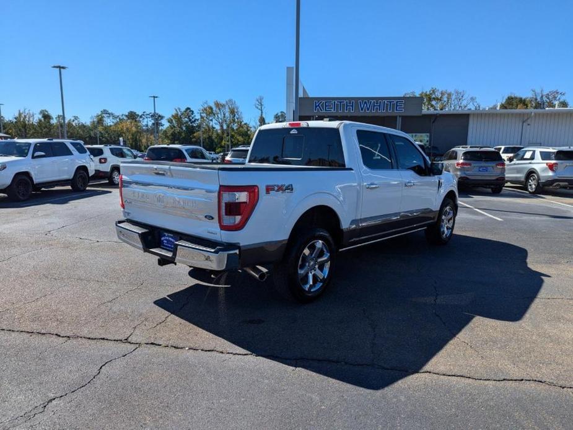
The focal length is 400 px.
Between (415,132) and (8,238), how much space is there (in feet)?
88.3

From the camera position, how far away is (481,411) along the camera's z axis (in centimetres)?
275

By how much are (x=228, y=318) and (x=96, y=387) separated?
4.72ft

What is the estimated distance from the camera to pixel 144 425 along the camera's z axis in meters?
2.59

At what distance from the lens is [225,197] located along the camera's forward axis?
3668mm

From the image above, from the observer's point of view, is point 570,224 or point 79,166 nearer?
point 570,224

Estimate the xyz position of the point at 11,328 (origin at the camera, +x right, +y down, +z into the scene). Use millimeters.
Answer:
(-2683, 1103, 3924)

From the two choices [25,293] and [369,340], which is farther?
[25,293]

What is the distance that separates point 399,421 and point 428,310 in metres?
1.98

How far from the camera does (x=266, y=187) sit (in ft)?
12.5

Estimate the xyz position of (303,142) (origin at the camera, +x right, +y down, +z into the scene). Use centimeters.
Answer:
(23, -99, 553)

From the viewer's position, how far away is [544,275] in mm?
5727

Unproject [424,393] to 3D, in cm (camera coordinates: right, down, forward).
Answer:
(102, 131, 296)

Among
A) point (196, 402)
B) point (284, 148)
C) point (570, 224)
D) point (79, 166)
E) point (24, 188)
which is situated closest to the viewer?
point (196, 402)

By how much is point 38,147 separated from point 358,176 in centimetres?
1254

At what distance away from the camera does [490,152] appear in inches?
595

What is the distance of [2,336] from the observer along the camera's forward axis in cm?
375

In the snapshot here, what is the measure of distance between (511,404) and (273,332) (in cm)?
202

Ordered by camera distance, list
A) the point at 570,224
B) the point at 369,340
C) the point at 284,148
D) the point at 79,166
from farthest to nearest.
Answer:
1. the point at 79,166
2. the point at 570,224
3. the point at 284,148
4. the point at 369,340

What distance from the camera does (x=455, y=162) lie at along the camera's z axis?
1559 centimetres

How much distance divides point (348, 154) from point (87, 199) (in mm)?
10788

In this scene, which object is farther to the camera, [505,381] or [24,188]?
[24,188]

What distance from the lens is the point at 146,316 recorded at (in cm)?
421
